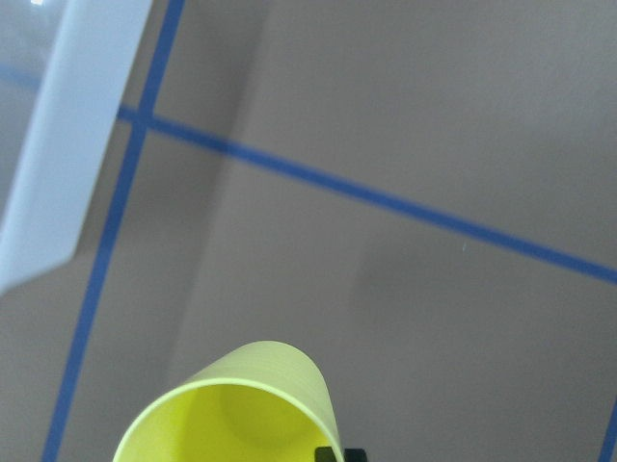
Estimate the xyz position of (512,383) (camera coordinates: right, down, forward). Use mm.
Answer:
(151, 112, 333)

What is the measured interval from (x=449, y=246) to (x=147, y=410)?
0.237 metres

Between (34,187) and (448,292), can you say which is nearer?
(34,187)

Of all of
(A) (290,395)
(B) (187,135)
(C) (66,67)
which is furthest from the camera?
(B) (187,135)

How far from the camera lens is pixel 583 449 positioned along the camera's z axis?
0.340 meters

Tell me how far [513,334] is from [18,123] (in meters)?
0.375

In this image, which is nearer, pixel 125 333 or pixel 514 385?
pixel 125 333

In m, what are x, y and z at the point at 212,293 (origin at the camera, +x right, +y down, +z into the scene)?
(-0.067, 0.041, 0.311)

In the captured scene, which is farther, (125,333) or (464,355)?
(464,355)

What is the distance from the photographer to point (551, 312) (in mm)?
334

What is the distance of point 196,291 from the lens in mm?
310

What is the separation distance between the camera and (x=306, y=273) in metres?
0.317

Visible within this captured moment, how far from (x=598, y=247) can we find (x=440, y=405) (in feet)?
0.551

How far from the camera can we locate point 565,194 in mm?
333

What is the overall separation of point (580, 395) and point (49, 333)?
0.386 m

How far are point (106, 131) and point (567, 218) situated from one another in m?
0.332

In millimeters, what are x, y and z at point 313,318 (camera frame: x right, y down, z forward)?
(3, 60, 318)

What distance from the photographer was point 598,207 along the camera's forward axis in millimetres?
335

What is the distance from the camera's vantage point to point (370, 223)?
0.320 metres

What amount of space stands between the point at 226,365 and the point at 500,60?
0.952 feet

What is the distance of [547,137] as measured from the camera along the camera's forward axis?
13.00 inches

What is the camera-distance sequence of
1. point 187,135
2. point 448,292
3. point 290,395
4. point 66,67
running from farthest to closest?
1. point 448,292
2. point 187,135
3. point 66,67
4. point 290,395

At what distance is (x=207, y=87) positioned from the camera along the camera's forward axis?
0.306m
